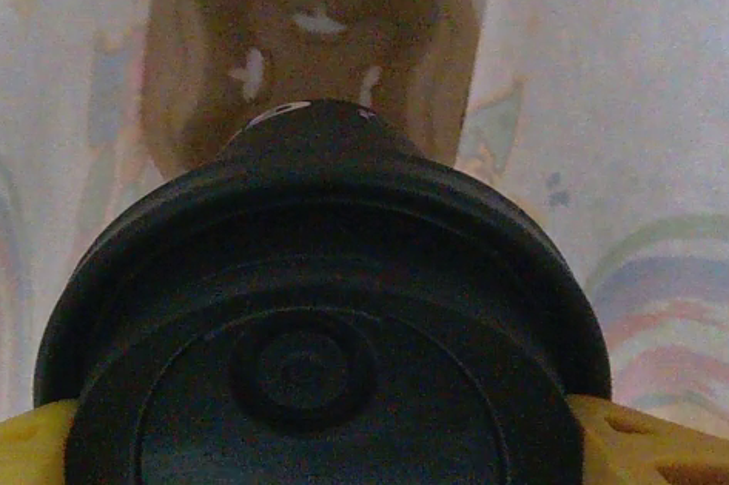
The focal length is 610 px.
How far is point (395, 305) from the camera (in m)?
0.07
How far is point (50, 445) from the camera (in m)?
0.08
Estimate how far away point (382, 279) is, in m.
0.07
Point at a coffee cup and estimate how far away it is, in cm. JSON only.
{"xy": [321, 408], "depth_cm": 7.7}
